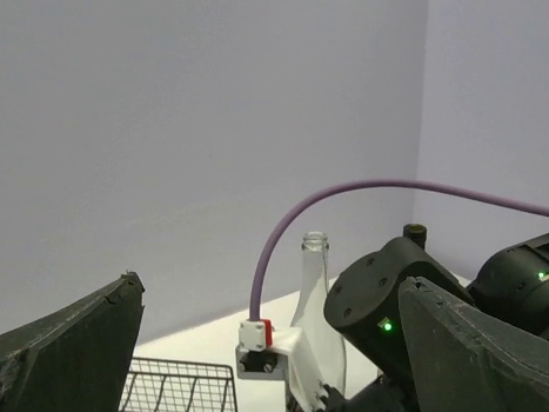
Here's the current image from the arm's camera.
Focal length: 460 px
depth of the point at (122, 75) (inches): 28.1
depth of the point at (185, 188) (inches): 32.2
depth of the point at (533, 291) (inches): 10.5
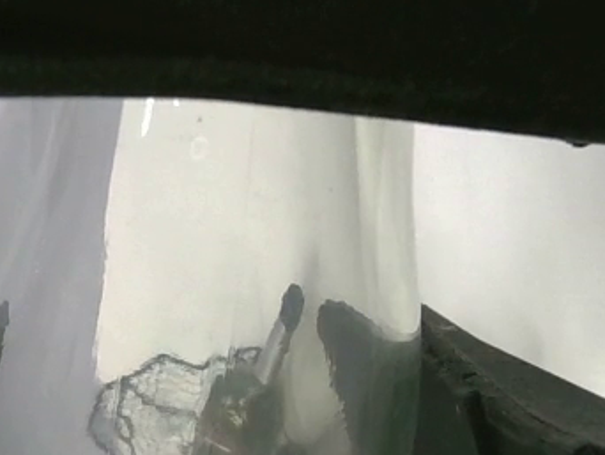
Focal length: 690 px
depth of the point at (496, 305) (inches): 14.6
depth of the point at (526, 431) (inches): 3.1
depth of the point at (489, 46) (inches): 2.1
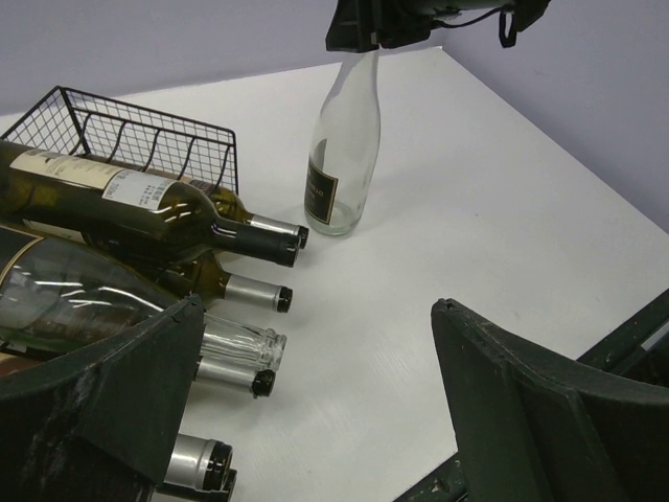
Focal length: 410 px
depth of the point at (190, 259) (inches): 14.3
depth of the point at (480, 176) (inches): 28.0
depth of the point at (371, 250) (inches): 22.5
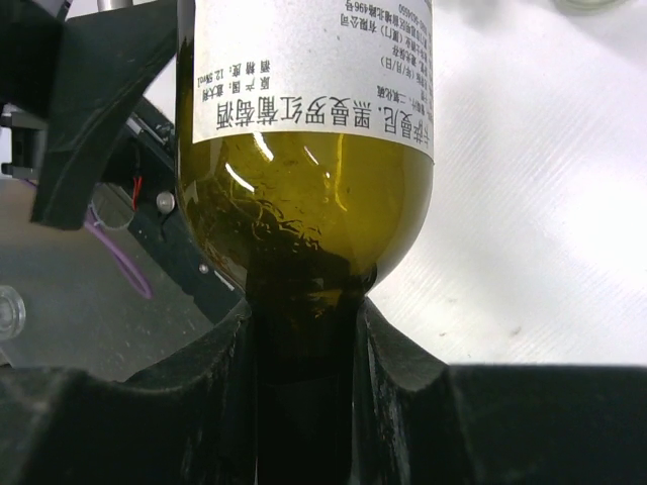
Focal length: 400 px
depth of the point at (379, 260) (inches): 4.3
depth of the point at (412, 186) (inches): 4.2
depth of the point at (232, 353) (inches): 3.5
